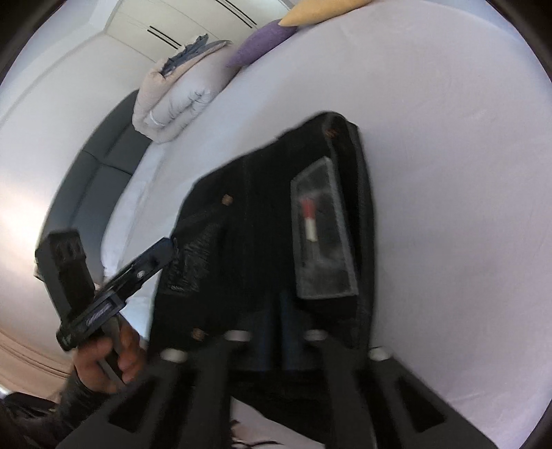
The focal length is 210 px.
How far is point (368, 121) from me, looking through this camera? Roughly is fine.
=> 187 mm
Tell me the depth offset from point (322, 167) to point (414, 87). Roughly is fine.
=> 23 mm
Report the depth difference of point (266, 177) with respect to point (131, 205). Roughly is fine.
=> -933 mm
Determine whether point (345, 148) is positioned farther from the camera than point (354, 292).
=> Yes
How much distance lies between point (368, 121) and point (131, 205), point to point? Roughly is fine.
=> 1391 mm
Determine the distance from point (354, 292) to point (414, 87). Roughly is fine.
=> 241 mm
